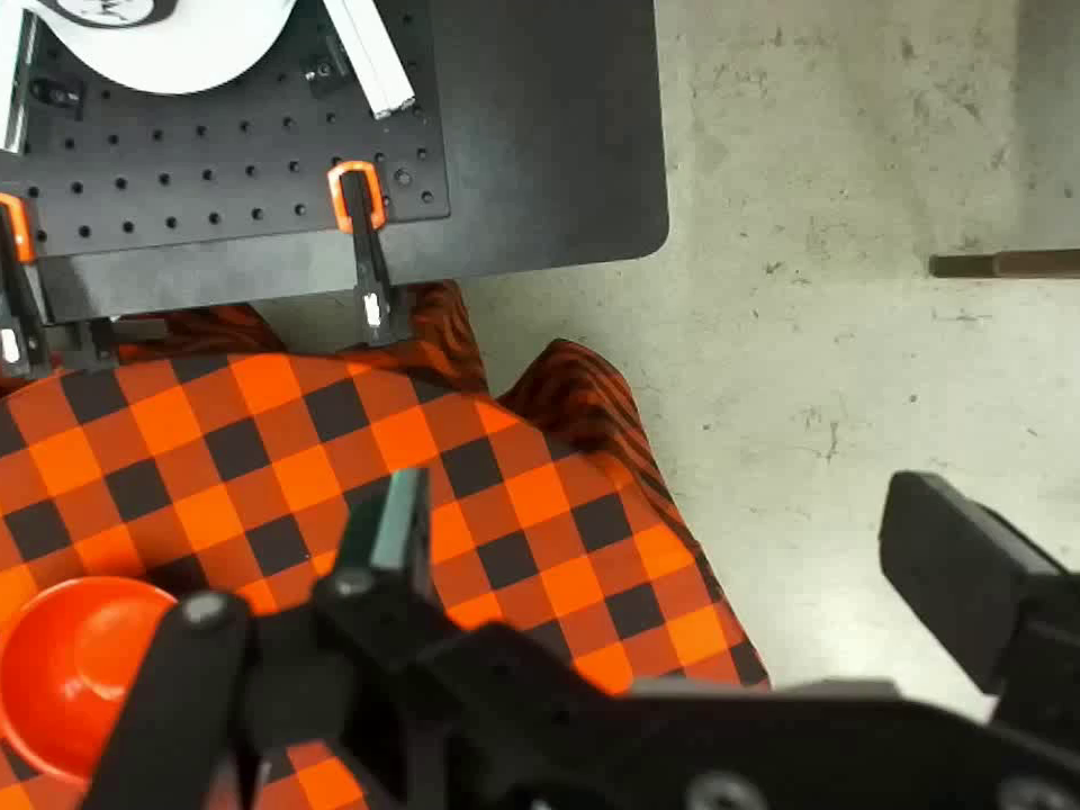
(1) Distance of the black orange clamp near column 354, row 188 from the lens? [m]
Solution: 0.489 m
